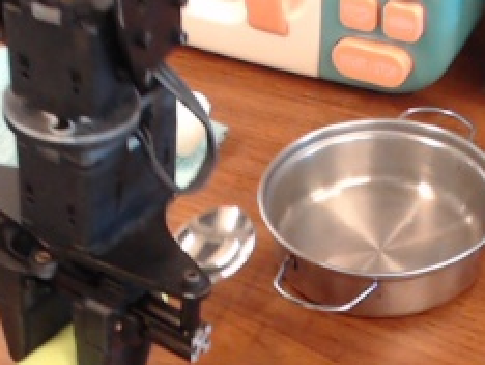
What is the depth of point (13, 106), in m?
0.36
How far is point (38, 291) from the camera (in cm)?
42.6
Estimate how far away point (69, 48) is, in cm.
34.5
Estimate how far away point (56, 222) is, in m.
0.39
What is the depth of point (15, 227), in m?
0.41
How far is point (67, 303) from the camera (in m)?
0.45
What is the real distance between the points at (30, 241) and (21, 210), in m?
0.02
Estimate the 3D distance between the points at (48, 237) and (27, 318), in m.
0.04
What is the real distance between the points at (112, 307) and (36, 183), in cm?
4.5
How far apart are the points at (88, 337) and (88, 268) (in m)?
0.02
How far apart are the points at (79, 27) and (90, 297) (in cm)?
10.0
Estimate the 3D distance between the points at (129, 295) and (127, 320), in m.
0.008
